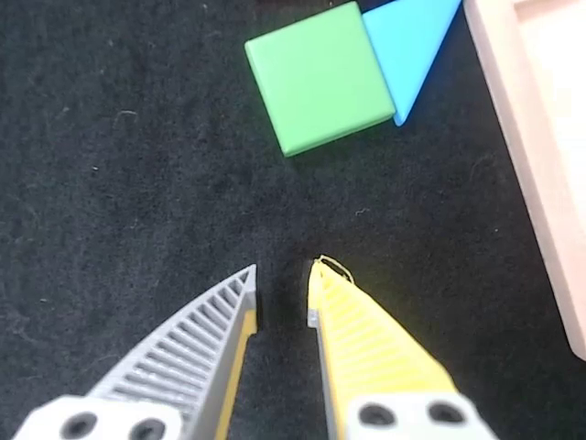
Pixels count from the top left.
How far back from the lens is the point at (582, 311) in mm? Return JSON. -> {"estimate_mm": 125}
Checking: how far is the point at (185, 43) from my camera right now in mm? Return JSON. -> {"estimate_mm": 128}
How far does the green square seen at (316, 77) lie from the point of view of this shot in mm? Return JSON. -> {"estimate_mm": 118}
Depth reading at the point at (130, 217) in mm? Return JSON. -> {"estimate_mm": 132}
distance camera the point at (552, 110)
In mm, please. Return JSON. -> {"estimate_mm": 127}
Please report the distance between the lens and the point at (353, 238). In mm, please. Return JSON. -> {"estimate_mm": 131}
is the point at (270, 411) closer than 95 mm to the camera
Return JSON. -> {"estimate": false}
